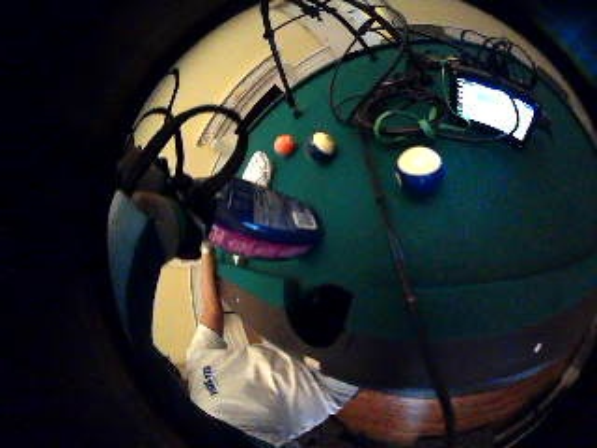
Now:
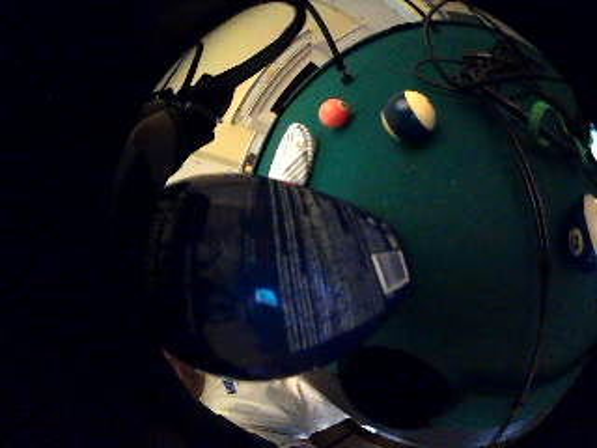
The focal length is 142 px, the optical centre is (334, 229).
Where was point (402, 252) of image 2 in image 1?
[315, 218]
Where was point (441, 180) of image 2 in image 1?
[334, 179]
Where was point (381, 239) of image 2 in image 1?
[299, 208]
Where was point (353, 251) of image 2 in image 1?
[282, 207]
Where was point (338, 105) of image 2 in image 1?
[287, 140]
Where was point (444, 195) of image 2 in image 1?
[335, 186]
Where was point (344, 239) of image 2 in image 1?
[278, 203]
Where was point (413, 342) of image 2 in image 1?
[330, 269]
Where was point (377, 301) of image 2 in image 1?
[293, 226]
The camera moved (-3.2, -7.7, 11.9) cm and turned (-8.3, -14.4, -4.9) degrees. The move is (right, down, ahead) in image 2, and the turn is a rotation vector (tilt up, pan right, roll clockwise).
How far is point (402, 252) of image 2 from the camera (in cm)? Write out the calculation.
Match in image 1: (315, 218)
Lens distortion: small
Corrected for the turn = (315, 218) rotated by (8.3, 14.4, 4.9) degrees = (353, 197)
Parallax in y = 197 - 252 = -55 px
Pixels from centre = 197 - 229 = -32 px
Depth = (focal length · move down - pixels from centre · move ahead) / parallax = (142 · (-7.7) - (-32) · 11.9) / (-55) = (-1093.4 - (-380.8)) / (-55) = -712.6 / (-55) = 13.0 cm
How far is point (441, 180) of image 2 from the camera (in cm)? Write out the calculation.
Match in image 1: (334, 179)
Lens distortion: too large to triangulate
Depth by eye ≈ 11.1 cm
